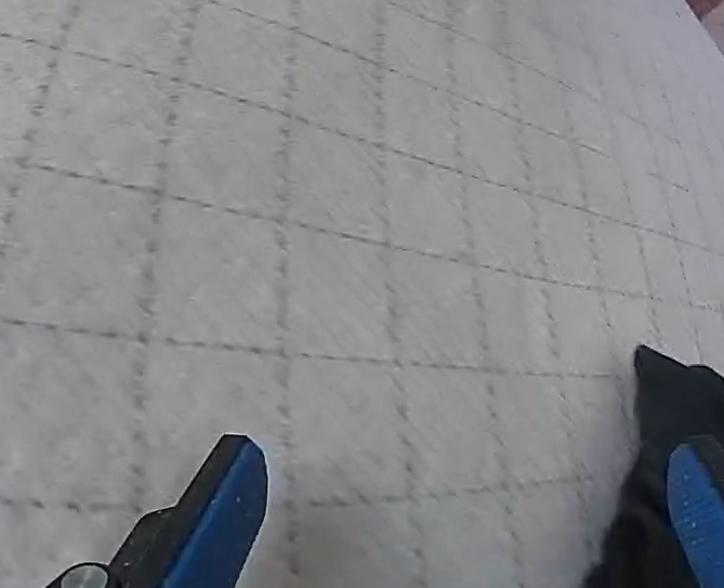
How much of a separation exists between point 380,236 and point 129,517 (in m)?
0.102

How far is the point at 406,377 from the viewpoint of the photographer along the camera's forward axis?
17.2cm

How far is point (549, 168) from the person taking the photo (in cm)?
25.1

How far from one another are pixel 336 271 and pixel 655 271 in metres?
0.164

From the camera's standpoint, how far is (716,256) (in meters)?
0.312

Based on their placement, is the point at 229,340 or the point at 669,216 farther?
the point at 669,216

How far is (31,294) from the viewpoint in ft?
0.412

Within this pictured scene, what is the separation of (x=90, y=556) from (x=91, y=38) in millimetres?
122

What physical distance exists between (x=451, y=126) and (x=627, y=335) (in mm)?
103

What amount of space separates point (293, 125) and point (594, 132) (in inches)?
6.36

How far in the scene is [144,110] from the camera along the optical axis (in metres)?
0.156

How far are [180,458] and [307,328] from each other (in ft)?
0.152

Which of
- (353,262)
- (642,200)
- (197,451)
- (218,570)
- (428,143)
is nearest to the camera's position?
(218,570)

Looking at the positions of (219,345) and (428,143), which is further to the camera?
(428,143)

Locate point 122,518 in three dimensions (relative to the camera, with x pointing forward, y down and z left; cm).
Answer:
(11.9, 4.3, 4.8)

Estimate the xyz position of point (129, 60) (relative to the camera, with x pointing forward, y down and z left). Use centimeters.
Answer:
(15.9, -5.9, 6.2)

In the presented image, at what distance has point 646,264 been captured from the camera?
265mm

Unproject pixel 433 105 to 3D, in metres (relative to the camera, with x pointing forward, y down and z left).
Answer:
(0.223, -0.065, -0.024)

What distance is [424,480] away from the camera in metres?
0.161

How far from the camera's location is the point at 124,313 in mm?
136

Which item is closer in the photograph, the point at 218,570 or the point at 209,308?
the point at 218,570

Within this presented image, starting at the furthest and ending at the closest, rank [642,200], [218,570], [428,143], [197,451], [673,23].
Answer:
[673,23]
[642,200]
[428,143]
[197,451]
[218,570]

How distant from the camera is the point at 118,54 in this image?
15.7 cm
